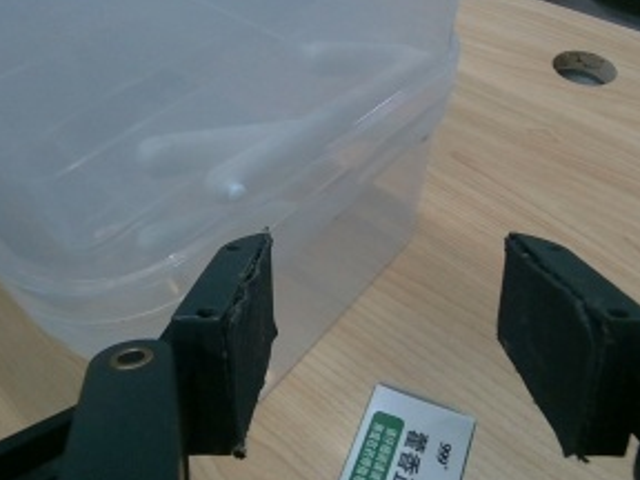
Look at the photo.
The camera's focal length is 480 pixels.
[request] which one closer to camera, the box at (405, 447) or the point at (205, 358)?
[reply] the point at (205, 358)
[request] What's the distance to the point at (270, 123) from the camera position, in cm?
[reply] 14.8 cm
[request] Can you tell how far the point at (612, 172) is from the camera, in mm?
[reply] 302 mm
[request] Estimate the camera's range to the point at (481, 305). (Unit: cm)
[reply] 24.7 cm
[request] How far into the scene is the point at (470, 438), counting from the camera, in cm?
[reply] 11.9 cm
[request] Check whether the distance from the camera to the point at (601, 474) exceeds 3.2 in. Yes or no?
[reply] yes
